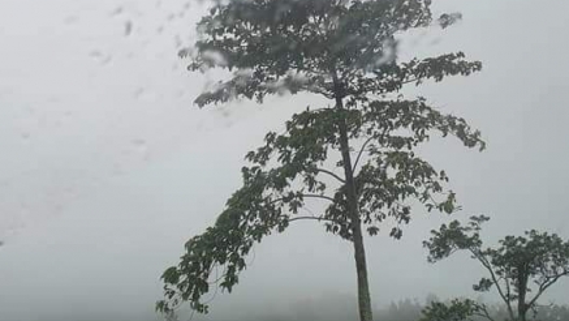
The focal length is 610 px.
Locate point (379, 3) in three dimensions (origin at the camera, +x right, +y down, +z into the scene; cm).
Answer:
(211, -349, 1319)

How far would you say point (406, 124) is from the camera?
13128mm

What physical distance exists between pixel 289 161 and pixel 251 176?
1114mm

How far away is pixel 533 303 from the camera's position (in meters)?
34.2

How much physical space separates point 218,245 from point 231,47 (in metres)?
4.57

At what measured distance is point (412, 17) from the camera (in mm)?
13478

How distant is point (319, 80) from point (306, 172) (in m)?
2.20

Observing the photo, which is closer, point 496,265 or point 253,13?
point 253,13

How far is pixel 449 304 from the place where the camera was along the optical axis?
1100 inches

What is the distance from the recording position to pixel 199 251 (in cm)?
1209

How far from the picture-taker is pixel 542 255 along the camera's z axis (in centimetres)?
3446

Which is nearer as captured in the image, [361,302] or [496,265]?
[361,302]

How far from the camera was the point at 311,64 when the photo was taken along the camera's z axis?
46.0ft

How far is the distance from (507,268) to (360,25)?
26146 millimetres

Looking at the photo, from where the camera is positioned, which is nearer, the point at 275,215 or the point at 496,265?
the point at 275,215

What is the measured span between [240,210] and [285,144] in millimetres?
1666

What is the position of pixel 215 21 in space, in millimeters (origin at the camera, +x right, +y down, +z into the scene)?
(-1568, -3176, 13742)

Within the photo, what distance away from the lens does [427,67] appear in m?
13.4

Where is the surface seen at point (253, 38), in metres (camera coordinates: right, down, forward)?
(-0.71, -2.82, 13.86)

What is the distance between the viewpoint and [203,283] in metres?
12.0

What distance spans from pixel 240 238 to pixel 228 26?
480cm
